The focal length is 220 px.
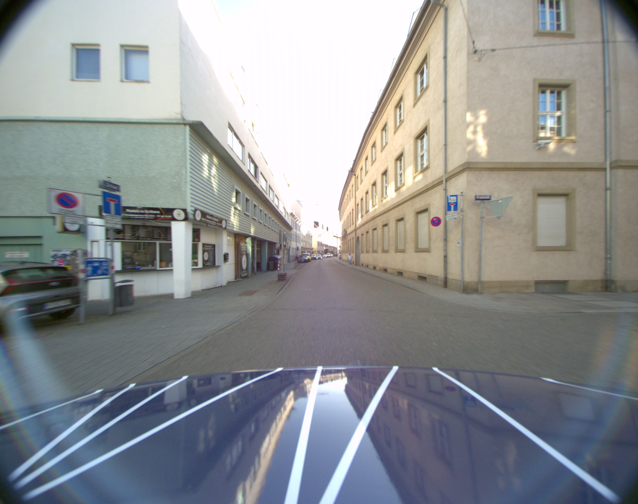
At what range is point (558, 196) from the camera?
28.1 ft

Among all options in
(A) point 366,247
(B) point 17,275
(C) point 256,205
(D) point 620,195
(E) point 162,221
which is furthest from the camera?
(A) point 366,247

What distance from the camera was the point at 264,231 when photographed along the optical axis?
66.2 ft

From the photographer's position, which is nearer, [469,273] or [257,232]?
[469,273]

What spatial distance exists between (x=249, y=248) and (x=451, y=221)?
12757 millimetres

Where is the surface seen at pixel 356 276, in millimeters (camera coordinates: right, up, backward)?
(2730, -1679, -16874)

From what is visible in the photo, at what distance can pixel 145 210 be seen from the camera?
7.84m

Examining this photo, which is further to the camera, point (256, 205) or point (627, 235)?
point (256, 205)

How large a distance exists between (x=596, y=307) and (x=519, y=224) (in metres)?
3.36

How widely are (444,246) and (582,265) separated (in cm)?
494

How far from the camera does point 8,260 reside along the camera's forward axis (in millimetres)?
8033

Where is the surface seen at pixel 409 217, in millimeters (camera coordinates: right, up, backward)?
(5319, 2226, -13395)

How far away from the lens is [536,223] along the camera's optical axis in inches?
337

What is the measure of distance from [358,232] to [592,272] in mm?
21936

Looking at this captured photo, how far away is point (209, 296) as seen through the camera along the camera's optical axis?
9.31 metres

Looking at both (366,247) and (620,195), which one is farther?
(366,247)

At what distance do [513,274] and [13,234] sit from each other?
18053mm

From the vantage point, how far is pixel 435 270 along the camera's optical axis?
1067 centimetres

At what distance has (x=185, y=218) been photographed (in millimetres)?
7877

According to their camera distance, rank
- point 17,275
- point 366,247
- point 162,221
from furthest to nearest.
point 366,247 > point 162,221 > point 17,275

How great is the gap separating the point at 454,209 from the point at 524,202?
271 centimetres

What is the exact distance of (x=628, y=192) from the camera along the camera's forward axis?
845 cm

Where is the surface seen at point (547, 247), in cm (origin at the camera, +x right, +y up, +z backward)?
(893, 26, -881)
